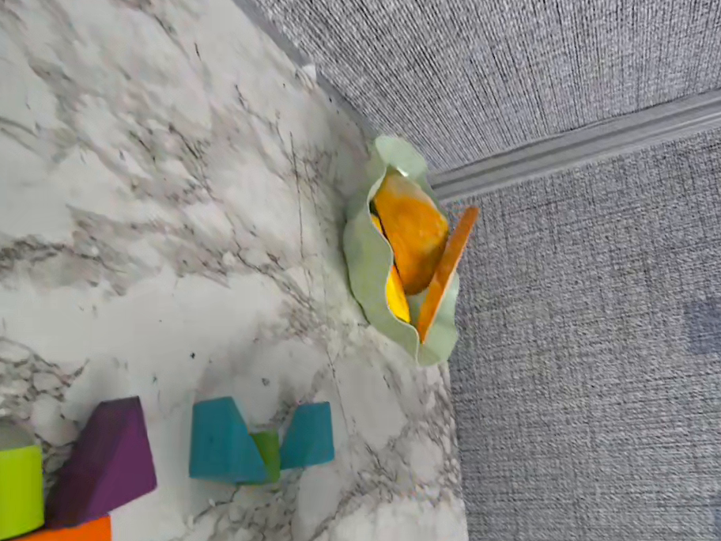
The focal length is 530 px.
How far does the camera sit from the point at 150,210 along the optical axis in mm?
297

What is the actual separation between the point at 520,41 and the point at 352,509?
0.474 meters

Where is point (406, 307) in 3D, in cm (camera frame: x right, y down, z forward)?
(4.6, 3.6, 52.2)

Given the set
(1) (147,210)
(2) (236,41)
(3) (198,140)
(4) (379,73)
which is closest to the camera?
(1) (147,210)

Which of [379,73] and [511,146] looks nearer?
[379,73]

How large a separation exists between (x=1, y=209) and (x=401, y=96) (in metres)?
0.495

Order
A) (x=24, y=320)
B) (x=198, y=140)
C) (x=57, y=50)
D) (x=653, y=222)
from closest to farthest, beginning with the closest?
(x=24, y=320) → (x=57, y=50) → (x=198, y=140) → (x=653, y=222)

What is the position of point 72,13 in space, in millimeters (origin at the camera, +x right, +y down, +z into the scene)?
(-145, -120, 275)

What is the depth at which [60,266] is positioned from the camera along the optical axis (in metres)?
0.240

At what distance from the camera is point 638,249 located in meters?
0.726

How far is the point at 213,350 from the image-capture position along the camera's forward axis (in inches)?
12.63

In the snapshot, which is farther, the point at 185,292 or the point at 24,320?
the point at 185,292

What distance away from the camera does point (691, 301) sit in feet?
2.257

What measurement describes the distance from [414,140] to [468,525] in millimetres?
514

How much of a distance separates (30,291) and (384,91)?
482 mm

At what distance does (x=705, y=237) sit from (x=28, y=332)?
0.756 meters

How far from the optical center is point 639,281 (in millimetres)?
718

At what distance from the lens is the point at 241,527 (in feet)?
1.023

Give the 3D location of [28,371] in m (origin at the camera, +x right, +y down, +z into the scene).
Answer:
(-0.139, 0.040, 0.217)

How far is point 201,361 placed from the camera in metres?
0.310

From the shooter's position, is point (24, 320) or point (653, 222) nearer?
point (24, 320)

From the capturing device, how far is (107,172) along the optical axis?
275mm

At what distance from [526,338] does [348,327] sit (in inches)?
14.59
